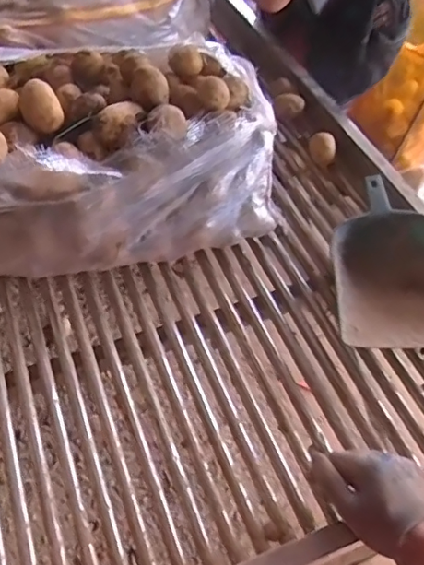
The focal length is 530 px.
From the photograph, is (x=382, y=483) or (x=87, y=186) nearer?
(x=382, y=483)

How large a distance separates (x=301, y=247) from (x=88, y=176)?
1.186 ft

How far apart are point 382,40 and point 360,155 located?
30.0cm

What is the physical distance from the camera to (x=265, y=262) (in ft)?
2.797

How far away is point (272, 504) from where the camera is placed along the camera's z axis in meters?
0.636

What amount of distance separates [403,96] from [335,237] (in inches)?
42.61

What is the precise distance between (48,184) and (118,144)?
0.126 meters

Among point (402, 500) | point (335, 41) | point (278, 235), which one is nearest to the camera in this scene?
point (402, 500)

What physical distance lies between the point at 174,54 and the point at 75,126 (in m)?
0.202

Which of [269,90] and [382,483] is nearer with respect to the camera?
[382,483]

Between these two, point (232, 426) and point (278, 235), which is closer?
point (232, 426)

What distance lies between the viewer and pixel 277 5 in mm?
1055

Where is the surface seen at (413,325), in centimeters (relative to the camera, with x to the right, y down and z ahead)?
(27.3, 5.8, 74.8)

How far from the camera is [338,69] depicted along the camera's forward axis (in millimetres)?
1165

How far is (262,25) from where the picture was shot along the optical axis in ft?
3.891

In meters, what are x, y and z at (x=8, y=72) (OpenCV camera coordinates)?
(-0.332, -0.343, 0.833)

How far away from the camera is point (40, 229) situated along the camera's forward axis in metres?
0.688

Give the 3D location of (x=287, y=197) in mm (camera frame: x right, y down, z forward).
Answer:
(129, -148, 930)

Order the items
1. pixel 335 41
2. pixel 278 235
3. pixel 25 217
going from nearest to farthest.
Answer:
pixel 25 217 < pixel 278 235 < pixel 335 41

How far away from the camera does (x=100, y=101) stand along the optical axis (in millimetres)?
775

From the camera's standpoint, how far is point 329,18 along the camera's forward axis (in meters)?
1.091

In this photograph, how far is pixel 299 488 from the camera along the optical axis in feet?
2.133

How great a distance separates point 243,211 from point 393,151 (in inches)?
51.85
